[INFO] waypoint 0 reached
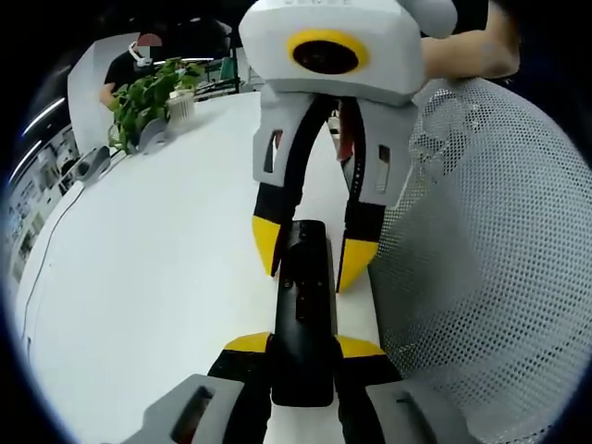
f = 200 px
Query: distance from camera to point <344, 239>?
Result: approx. 12.1 cm
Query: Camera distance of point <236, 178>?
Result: approx. 25.2 cm
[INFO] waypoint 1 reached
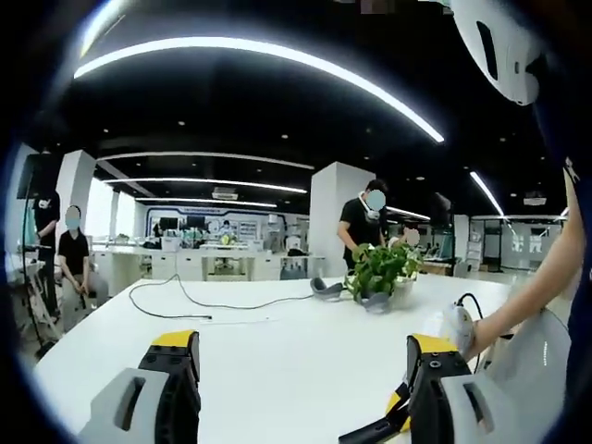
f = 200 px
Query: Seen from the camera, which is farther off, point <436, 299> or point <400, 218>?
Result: point <400, 218>
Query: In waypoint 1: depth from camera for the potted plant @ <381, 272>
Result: approx. 79.8 cm
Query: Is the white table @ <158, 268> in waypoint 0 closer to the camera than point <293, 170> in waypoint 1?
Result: yes
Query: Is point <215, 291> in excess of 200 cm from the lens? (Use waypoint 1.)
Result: no
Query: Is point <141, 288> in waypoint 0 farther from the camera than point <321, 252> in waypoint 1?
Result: no
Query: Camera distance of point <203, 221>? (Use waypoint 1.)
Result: approx. 489.1 cm
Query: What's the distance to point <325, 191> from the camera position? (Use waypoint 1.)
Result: approx. 372.7 cm
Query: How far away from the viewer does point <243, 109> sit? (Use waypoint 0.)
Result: approx. 60.0 cm
